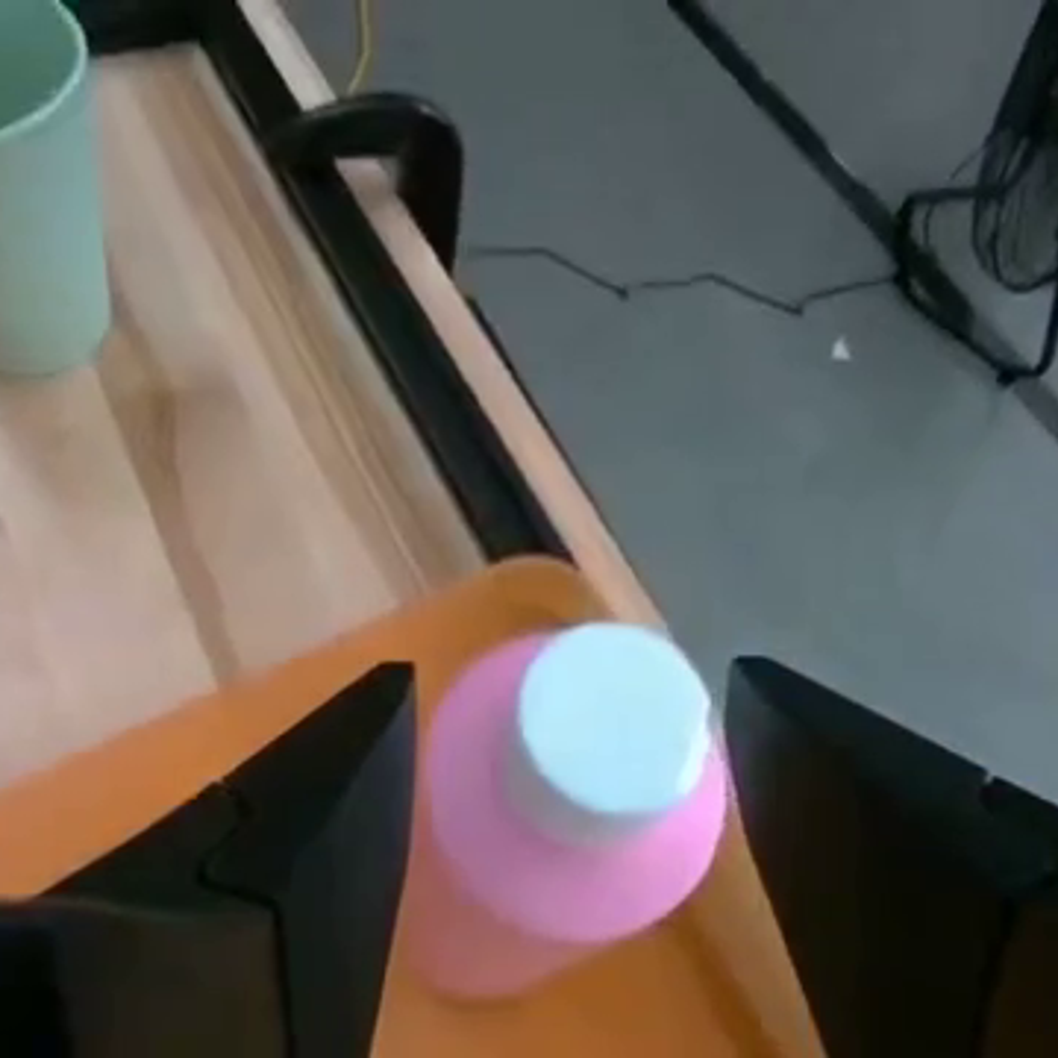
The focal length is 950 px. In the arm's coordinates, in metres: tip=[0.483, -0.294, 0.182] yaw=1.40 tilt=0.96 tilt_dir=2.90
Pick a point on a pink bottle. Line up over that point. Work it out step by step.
Pink bottle: pixel (565, 809)
Going straight down, the gripper lands at: (562, 749)
Offset right in the picture: about 0.001 m
Offset up in the picture: about -0.006 m
Picture right, in the arm's axes = (cos(yaw), sin(yaw)) = (cos(1.40), sin(1.40)) = (0.170, 0.985)
Picture up, in the arm's axes = (-sin(yaw), cos(yaw)) = (-0.985, 0.170)
Move = offset right * picture right + offset up * picture up = 0.001 * (0.170, 0.985) + (-0.006) * (-0.985, 0.170) = (0.006, 0.000) m
New position = tip + move = (0.483, -0.294) + (0.006, 0.000) = (0.489, -0.294) m
Distance to move = sqrt(0.006^2 + 0.000^2) = 0.006 m
Lined up to begin with (within 0.02 m)? 0.006 < 0.02, so yes
